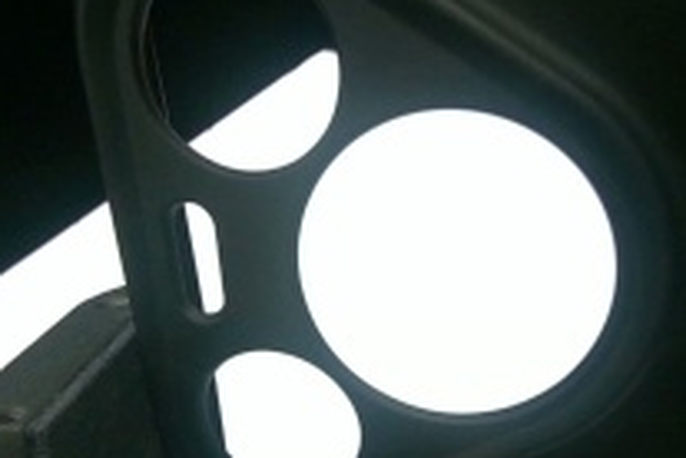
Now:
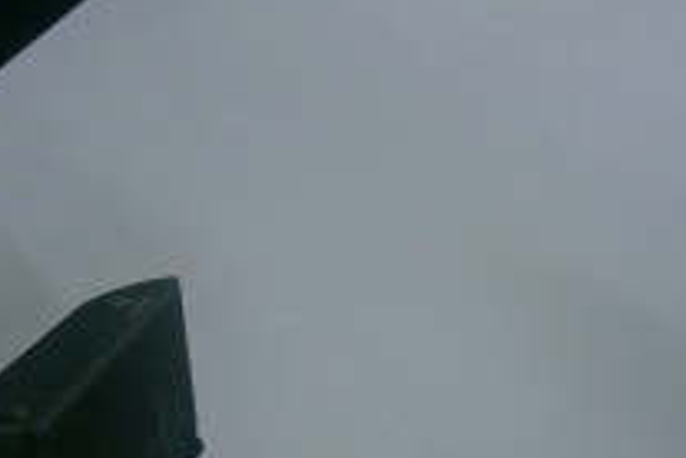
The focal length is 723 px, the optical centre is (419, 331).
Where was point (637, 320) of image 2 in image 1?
hidden
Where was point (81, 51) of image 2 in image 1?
hidden
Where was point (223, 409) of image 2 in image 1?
out of view
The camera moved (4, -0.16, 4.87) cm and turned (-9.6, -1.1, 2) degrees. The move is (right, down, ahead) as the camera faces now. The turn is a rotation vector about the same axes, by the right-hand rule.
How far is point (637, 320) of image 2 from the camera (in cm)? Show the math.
Match in image 1: hidden, so can't triangulate
Depth by eye ~ 24.2 cm
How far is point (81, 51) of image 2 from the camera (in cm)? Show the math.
Match in image 1: hidden, so can't triangulate
Depth by eye ~ 45.0 cm
